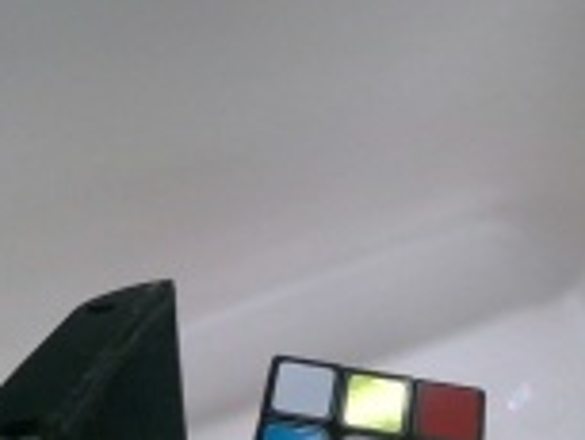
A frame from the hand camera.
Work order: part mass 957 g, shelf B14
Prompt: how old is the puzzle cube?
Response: Can't tell the cube's age from a photo.

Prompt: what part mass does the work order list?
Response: 957 g

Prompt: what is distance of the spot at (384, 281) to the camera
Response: About 29.5 cm

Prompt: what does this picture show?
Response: Part of a Rubik's-style cube at the bottom edge, a dark gripper finger to its left, and a smooth pale grey-white surface behind them.

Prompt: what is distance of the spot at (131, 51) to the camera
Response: About 20.6 cm

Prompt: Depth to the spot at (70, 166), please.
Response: About 22.0 cm

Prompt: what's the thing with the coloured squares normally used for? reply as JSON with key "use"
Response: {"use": "solving as a puzzle by twisting it until each face is one colour"}

